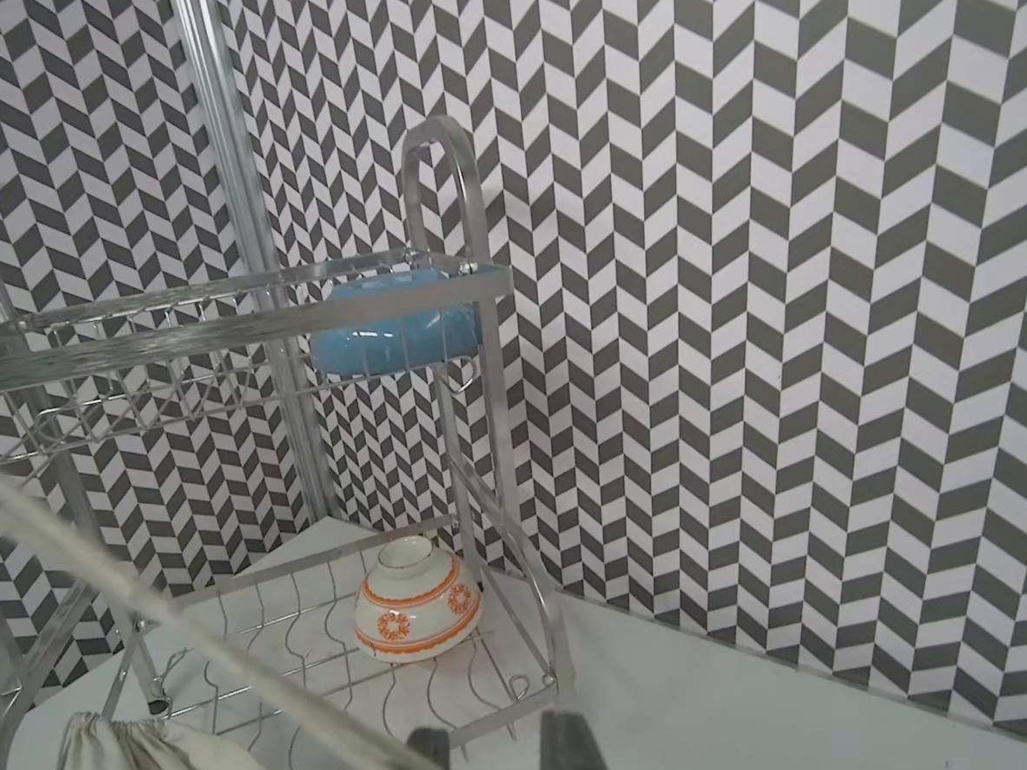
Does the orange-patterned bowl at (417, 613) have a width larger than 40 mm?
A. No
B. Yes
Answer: B.
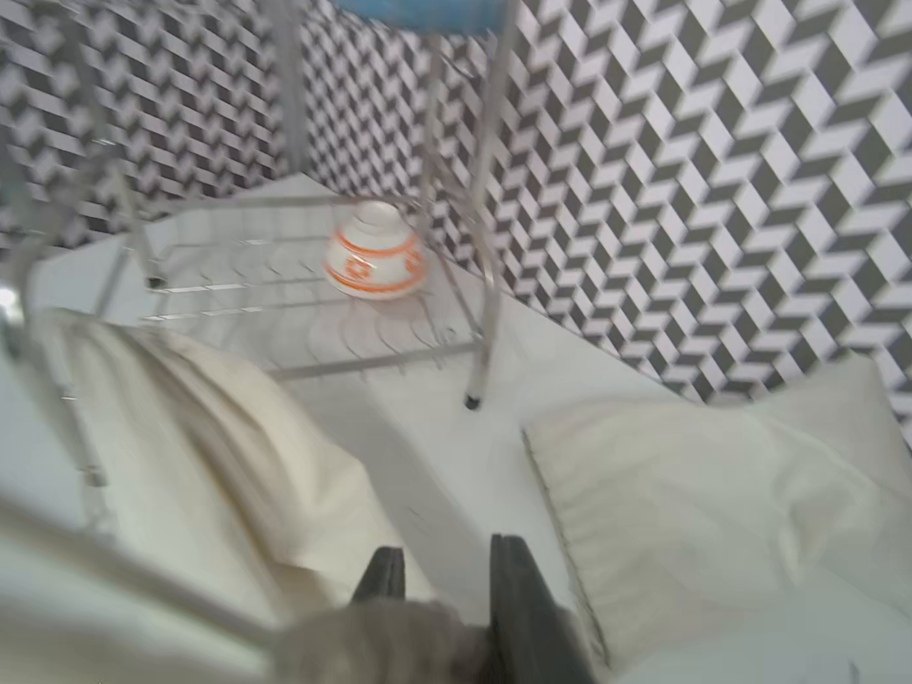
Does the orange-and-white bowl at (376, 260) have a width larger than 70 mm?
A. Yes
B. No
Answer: A.
